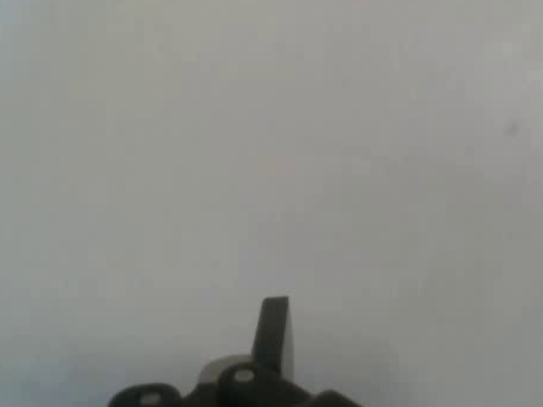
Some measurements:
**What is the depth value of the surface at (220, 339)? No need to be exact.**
36 centimetres

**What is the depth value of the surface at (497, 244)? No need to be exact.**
35 centimetres

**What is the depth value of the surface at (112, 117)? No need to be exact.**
36 centimetres

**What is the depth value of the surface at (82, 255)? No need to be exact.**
36 centimetres

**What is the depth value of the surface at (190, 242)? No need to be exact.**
36 centimetres

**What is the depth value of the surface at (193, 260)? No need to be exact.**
36 centimetres

